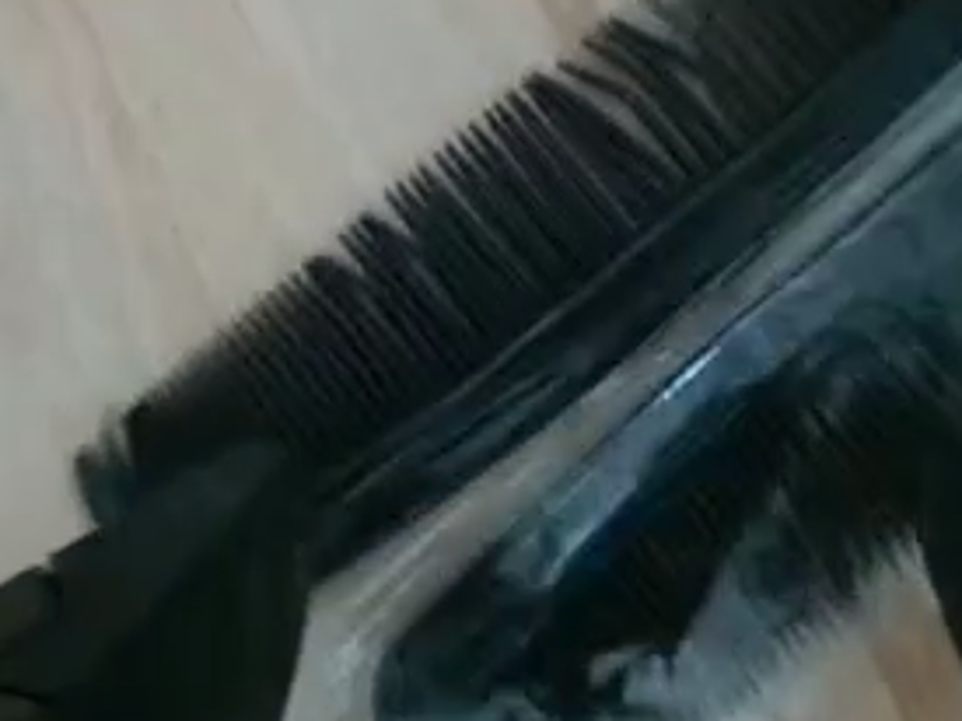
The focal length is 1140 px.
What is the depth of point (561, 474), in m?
0.116
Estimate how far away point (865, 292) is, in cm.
11.5
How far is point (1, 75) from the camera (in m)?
0.128
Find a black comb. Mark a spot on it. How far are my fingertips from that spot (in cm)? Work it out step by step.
Where the fingertips would meet: pixel (611, 461), depth ≈ 11.0 cm
Black comb: pixel (631, 166), depth ≈ 11.8 cm
Forward = object depth - fingertip depth = 11.8 - 11.0 = 0.8 cm
Right of the fingertips ≈ 0.3 cm
Down from the fingertips ≈ -2.9 cm
Distance = √(forward² + right² + down²) = √(0.8² + 0.3² + (-2.9)²) = 3.0 cm
